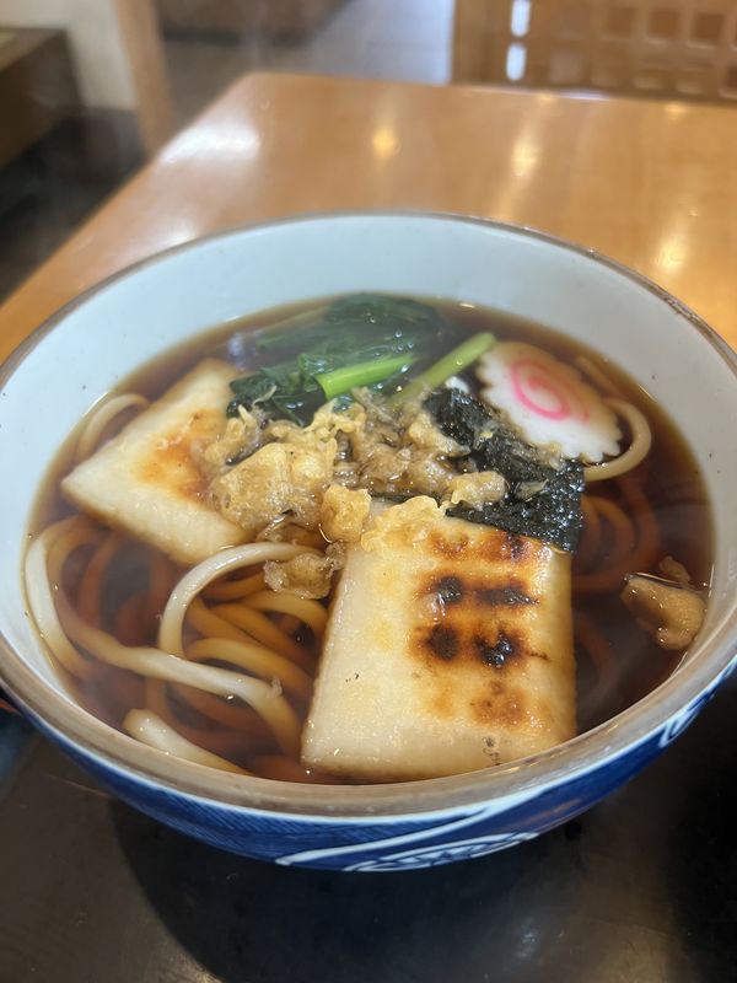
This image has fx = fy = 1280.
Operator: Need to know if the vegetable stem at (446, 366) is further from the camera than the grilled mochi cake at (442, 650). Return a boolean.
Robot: True
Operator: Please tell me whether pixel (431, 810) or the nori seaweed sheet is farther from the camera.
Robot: The nori seaweed sheet.
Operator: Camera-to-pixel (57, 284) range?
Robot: ~41.4 centimeters.
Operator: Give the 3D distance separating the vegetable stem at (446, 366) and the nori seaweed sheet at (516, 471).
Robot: ~4.8 centimeters.
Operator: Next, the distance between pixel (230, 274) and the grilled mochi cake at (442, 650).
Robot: ~13.6 centimeters.
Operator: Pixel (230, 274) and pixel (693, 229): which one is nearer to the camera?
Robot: Pixel (230, 274).
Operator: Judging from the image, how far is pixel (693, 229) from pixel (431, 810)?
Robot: ~27.6 centimeters.
